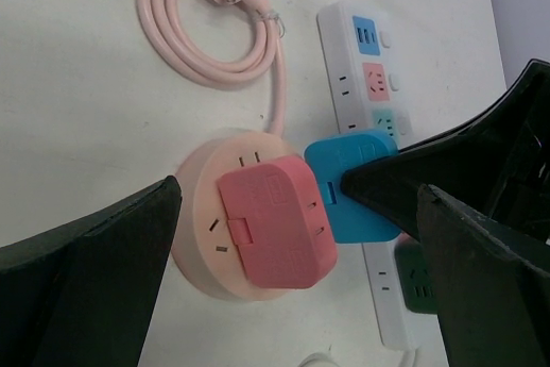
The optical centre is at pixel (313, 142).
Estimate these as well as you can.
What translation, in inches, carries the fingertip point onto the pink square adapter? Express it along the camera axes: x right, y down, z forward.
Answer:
-0.4, 0.9, 2.0
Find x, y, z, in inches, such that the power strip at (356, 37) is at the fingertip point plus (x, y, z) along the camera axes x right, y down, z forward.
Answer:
1.7, -4.2, 8.2
